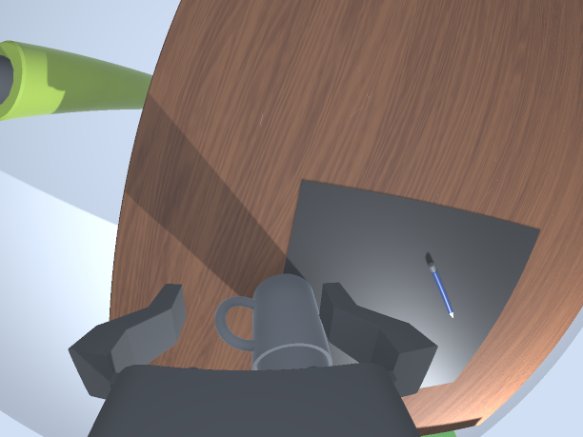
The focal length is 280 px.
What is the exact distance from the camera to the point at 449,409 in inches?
19.13

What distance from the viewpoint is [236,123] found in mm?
226

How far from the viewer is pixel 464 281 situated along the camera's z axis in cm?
32.5

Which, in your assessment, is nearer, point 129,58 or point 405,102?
point 405,102

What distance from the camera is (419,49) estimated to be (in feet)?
0.71

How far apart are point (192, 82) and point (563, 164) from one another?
509 millimetres

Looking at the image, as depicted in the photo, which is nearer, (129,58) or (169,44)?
(169,44)

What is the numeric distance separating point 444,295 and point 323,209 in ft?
0.68

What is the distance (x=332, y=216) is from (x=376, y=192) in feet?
0.16

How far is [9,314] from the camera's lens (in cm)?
114.4

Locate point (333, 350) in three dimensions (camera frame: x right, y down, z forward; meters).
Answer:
(0.059, 0.171, 0.338)

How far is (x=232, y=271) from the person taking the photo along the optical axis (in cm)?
27.7

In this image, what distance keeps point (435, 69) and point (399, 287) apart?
23.8 cm

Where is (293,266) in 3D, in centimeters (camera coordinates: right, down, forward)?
(0.3, 4.8, 28.2)

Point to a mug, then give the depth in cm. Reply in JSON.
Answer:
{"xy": [279, 326], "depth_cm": 21.3}

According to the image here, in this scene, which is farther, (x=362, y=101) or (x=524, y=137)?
(x=524, y=137)

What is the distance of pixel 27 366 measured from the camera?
1343 millimetres

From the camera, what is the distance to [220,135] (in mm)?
228

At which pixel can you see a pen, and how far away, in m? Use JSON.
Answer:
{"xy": [441, 288], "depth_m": 0.312}
